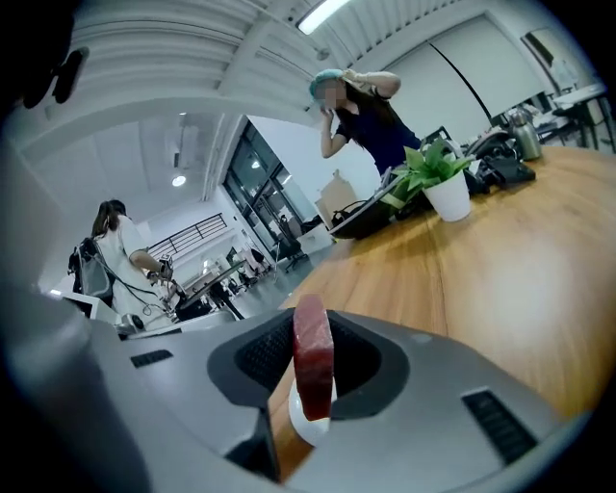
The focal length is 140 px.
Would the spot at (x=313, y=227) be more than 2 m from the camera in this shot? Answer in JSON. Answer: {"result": true}
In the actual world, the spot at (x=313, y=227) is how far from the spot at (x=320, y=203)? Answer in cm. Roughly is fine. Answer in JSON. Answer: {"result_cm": 60}
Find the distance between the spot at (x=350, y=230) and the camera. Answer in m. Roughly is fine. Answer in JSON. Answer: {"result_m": 0.55}
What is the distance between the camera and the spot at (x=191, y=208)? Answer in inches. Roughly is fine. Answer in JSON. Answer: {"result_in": 188}
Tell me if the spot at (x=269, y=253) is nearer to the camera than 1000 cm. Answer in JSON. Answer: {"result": true}
